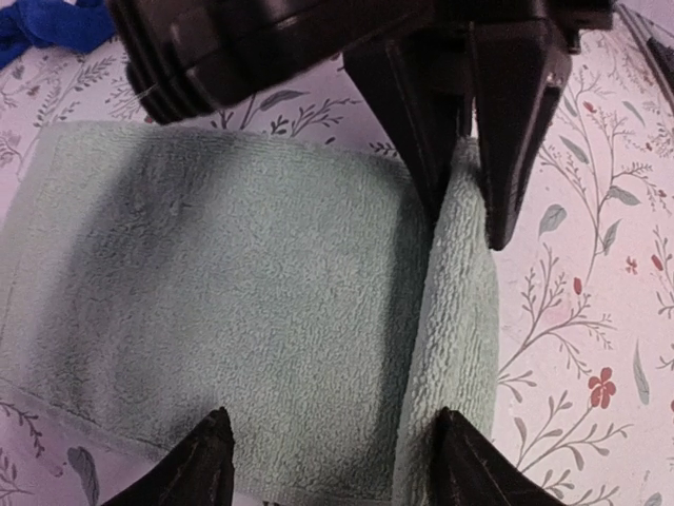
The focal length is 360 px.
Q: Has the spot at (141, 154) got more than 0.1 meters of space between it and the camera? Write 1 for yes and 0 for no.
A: 1
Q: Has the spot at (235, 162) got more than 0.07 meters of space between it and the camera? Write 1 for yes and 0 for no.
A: 1
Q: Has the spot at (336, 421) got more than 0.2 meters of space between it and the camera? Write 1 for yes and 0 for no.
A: 0
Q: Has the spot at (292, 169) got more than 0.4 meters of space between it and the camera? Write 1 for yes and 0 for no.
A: 0
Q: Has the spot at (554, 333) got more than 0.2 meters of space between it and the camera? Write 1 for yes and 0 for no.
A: 0
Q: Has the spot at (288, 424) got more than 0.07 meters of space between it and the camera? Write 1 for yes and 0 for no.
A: 1
